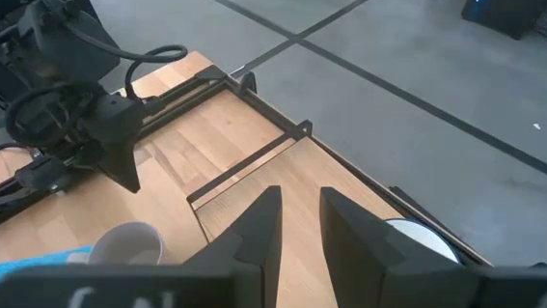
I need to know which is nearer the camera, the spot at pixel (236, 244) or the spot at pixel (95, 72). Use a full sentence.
Weighing the spot at pixel (236, 244) against the spot at pixel (95, 72) for camera distance, the nearer is the spot at pixel (236, 244).
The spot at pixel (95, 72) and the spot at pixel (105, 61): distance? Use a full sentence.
Measured in 3D, the distance from the spot at pixel (95, 72) to the spot at pixel (105, 61) is 0.016 m.
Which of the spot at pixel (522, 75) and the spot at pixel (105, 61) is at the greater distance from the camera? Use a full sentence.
Measured from the camera, the farther of the spot at pixel (522, 75) and the spot at pixel (105, 61) is the spot at pixel (522, 75).
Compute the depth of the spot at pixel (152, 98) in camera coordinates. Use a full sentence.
In camera coordinates, the spot at pixel (152, 98) has a depth of 0.426 m.
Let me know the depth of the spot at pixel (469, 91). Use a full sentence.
The depth of the spot at pixel (469, 91) is 1.950 m.
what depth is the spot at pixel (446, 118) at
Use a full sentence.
The camera is separated from the spot at pixel (446, 118) by 1.819 m.
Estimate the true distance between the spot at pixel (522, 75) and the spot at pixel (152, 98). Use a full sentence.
The distance separating the spot at pixel (522, 75) and the spot at pixel (152, 98) is roughly 2.415 m.
